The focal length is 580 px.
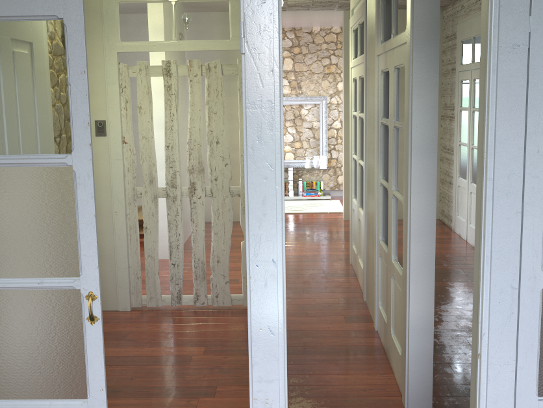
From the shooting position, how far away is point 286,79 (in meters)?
10.1

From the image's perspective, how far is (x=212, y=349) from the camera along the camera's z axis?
13.8 ft

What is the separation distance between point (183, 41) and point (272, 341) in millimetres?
3210

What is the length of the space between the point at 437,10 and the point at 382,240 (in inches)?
71.8

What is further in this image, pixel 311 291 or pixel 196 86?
pixel 311 291

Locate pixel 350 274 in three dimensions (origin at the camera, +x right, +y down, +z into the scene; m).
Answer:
(0.80, 0.72, 5.88)

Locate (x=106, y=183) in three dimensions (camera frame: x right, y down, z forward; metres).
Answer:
(-1.38, -0.18, 4.83)

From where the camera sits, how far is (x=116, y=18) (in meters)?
4.56

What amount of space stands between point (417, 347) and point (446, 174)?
16.6ft

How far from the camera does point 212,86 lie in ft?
15.4

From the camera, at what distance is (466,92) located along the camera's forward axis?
696 cm

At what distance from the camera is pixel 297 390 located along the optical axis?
362 centimetres

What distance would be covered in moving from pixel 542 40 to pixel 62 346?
193 centimetres

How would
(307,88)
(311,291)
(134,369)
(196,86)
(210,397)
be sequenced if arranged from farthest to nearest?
(307,88), (311,291), (196,86), (134,369), (210,397)

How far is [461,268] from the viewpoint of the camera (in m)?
6.03

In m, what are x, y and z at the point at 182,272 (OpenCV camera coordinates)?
(-0.77, 0.59, 4.99)

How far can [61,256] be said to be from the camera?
2.01m

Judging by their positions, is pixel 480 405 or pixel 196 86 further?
pixel 196 86

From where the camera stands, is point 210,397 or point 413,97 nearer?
point 413,97

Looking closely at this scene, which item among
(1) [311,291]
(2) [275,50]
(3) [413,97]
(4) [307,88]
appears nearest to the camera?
(2) [275,50]

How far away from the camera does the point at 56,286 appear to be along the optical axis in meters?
2.02

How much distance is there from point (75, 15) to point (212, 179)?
119 inches

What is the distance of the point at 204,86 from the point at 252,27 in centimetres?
649
